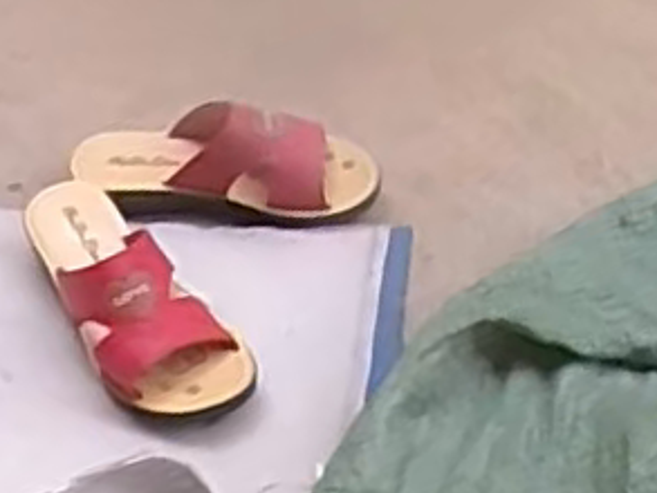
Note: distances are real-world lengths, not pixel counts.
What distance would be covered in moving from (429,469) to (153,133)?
1.172 feet

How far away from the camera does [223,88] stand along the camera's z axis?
1047 mm

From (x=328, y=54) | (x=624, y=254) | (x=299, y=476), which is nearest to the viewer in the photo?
(x=299, y=476)

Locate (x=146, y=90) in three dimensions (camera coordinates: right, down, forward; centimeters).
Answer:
(-14.8, -12.7, 107.0)

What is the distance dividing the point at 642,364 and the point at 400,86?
29.7 cm

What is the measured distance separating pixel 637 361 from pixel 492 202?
0.597ft

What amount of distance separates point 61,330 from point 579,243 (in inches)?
14.47

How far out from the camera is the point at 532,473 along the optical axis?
2.741ft

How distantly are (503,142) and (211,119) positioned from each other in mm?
233

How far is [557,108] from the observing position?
3.415 feet

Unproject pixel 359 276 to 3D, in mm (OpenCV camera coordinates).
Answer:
(22, 21, 943)

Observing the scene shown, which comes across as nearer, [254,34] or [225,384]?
[225,384]

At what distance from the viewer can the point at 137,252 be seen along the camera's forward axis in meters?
0.872

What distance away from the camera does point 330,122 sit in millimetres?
1041

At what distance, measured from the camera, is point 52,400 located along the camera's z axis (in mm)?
903

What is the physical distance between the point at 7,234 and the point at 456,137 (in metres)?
0.355

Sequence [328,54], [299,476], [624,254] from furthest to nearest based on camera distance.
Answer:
1. [328,54]
2. [624,254]
3. [299,476]

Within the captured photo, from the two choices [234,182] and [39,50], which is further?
[39,50]

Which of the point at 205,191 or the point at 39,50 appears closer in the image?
the point at 205,191

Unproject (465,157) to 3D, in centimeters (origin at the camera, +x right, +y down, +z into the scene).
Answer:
(10.9, -7.1, 105.7)

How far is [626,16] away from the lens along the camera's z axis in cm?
105.9

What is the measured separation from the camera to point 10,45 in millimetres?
1139

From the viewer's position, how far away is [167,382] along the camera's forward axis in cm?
87.6
